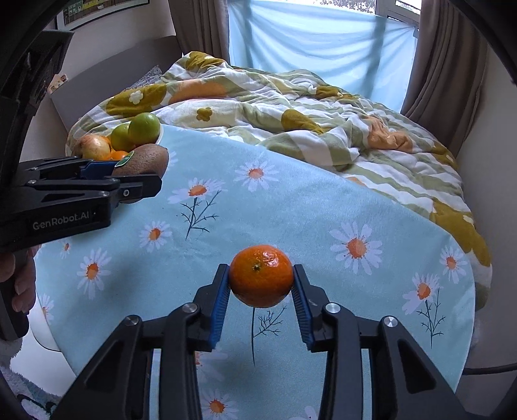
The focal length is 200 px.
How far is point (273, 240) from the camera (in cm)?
19.3
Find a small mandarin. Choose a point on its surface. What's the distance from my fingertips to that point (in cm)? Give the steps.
Where the fingertips would meet: at (260, 275), depth: about 12.9 cm
Small mandarin: at (261, 276), depth: about 9.8 cm
Forward = object depth - fingertip depth = 9.8 - 12.9 = -3.1 cm
Right of the fingertips: about 0.0 cm
Down from the fingertips: about -0.8 cm
Distance = sqrt(forward^2 + right^2 + down^2) = sqrt((-3.1)^2 + 0.0^2 + (-0.8)^2) = 3.2 cm
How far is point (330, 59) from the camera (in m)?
0.925
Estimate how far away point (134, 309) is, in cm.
15.2
